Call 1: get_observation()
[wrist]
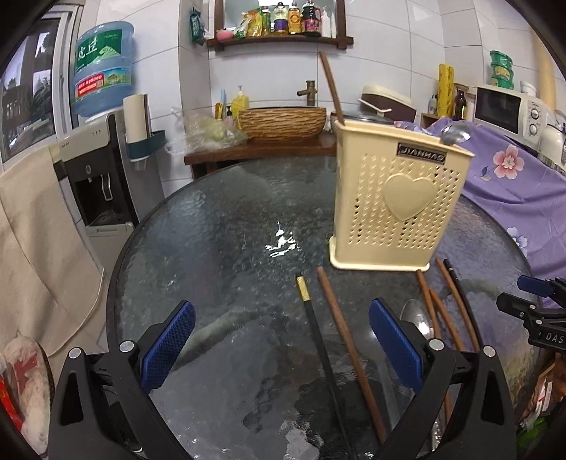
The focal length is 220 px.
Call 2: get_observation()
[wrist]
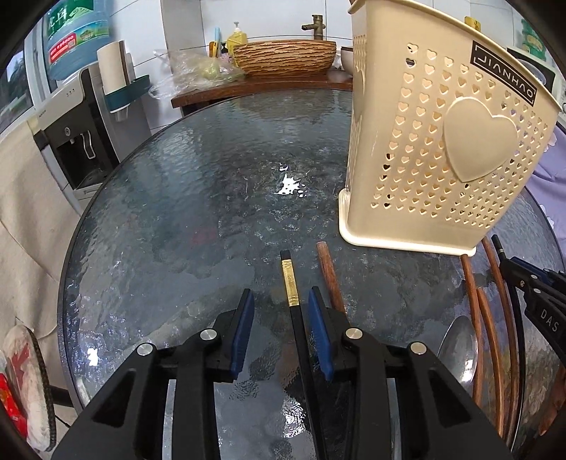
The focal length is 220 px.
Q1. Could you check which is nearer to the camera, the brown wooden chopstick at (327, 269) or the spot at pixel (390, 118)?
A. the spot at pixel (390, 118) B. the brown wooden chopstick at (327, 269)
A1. A. the spot at pixel (390, 118)

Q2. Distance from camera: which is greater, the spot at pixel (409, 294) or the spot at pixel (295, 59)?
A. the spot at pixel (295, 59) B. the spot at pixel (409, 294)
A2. A. the spot at pixel (295, 59)

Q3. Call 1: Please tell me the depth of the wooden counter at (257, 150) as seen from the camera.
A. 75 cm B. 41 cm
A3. A. 75 cm

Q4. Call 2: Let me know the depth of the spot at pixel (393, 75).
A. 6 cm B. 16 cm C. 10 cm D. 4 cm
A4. A. 6 cm

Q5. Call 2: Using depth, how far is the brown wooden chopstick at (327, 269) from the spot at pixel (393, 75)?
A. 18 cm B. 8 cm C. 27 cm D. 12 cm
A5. D. 12 cm

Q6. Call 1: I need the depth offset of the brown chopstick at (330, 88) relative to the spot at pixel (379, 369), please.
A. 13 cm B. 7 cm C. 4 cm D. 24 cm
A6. C. 4 cm

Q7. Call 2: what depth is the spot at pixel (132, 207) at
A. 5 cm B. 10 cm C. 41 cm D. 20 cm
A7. D. 20 cm

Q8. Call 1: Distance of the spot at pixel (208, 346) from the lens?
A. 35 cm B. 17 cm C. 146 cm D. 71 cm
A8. B. 17 cm

